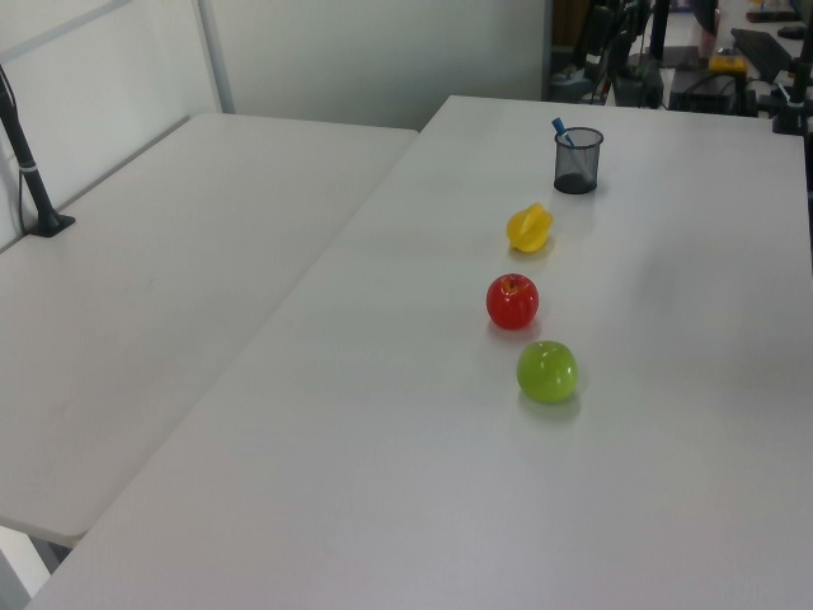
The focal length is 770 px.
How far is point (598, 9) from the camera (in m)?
1.06
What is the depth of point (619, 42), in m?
1.18
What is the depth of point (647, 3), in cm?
113.7
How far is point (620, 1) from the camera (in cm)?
107.0
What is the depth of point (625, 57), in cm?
117.8
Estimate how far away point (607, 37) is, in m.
1.09
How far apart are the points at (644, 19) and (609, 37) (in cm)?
10.8
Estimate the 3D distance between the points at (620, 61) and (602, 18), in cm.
14.0
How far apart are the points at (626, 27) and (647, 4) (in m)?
0.06
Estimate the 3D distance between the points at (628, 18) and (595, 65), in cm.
7.6
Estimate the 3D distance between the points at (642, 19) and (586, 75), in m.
0.13
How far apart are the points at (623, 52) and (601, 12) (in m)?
0.14
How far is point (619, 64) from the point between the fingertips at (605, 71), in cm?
4.3
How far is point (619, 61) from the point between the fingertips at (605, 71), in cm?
4.4
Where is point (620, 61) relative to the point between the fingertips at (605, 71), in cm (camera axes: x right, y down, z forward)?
2.9, -2.3, 2.4
